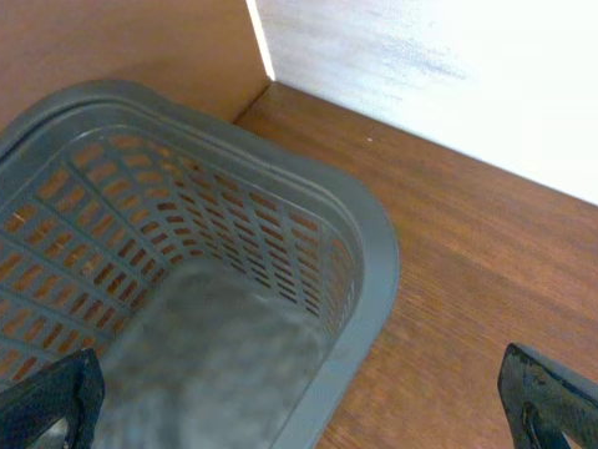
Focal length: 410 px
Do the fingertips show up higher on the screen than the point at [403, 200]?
No.

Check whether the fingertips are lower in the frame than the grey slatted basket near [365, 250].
Yes.

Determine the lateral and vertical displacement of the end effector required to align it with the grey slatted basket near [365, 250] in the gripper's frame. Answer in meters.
Right: 0.032 meters and down: 0.033 meters.

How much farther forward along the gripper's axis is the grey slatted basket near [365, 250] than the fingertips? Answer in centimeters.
11.5 centimeters.

